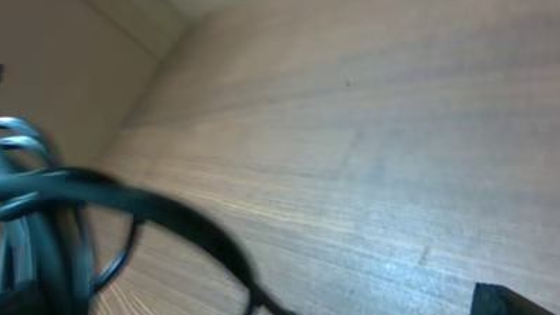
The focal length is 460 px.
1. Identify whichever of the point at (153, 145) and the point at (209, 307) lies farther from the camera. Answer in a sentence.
Depth comparison of the point at (153, 145) and the point at (209, 307): the farther is the point at (153, 145).
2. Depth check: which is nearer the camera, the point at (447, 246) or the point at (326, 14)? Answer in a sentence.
Depth-wise, of the point at (447, 246) and the point at (326, 14), the nearer is the point at (447, 246).
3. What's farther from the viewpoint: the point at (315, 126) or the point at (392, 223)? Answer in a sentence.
Looking at the point at (315, 126) and the point at (392, 223), the one further back is the point at (315, 126).
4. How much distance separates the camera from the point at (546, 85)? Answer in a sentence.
Along the camera's viewing axis, the point at (546, 85) is 11.7 inches out.
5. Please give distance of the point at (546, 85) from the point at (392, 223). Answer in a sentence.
The distance separating the point at (546, 85) and the point at (392, 223) is roughly 5.2 inches.
